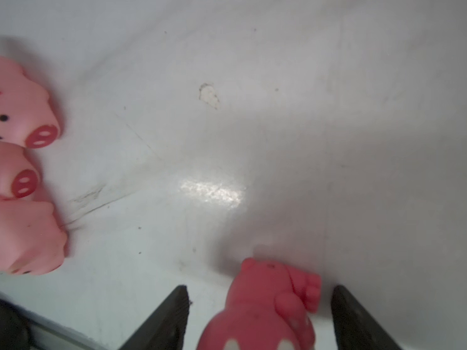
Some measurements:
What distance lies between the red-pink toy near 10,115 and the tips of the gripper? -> 138 mm
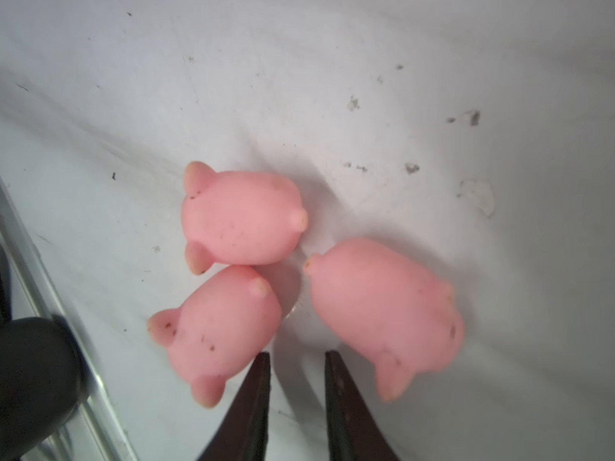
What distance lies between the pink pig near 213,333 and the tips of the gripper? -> 34 mm
